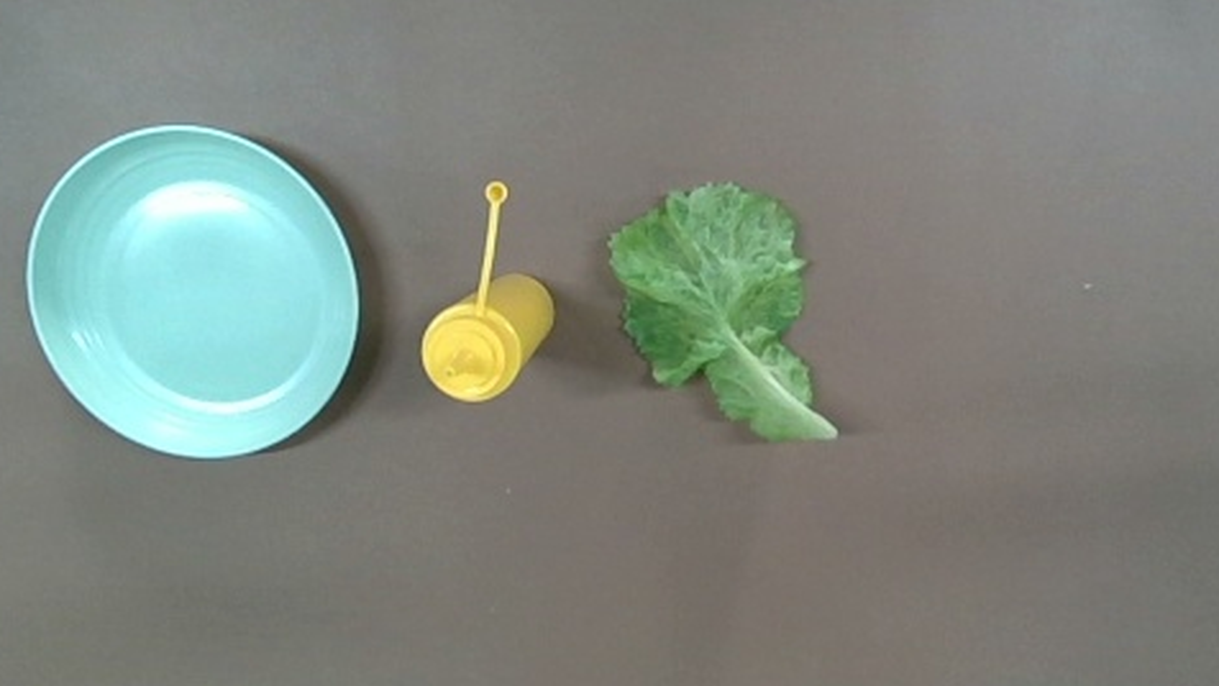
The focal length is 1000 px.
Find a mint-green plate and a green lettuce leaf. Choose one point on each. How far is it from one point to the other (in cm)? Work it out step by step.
Mint-green plate: at (188, 264), depth ≈ 60.3 cm
Green lettuce leaf: at (705, 264), depth ≈ 58.9 cm
Difference across the image ≈ 31.5 cm
Depth difference = 60.3 − 58.9 = 1.4 cm
Distance = √(difference across the image² + depth difference²) = √(31.5² + 1.4²) = 31.5 cm
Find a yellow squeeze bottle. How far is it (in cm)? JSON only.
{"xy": [485, 336], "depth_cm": 46.2}
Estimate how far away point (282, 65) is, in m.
0.585
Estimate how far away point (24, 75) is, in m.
0.588
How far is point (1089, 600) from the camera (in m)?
0.646
